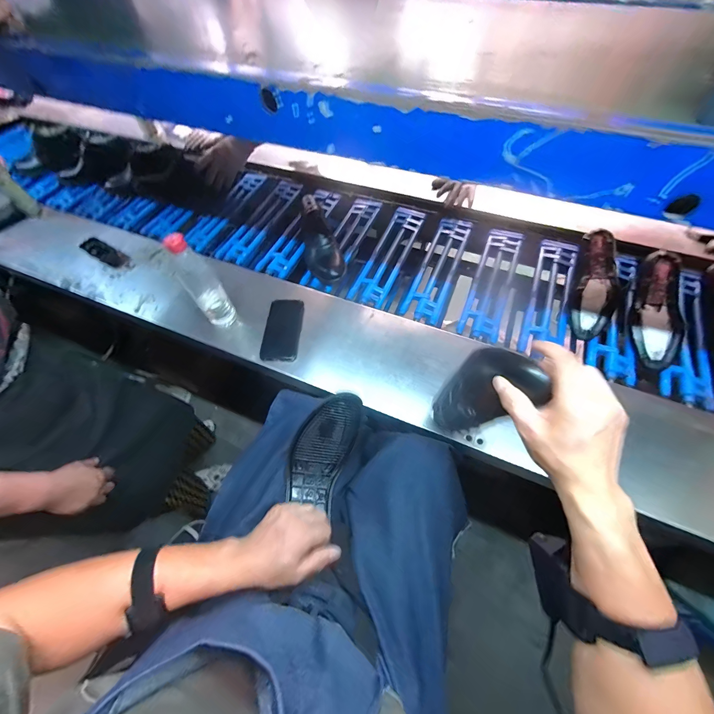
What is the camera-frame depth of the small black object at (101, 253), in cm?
84.8
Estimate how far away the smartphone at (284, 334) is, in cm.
69.7
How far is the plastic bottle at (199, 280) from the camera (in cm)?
63.6
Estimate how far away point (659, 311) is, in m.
0.678
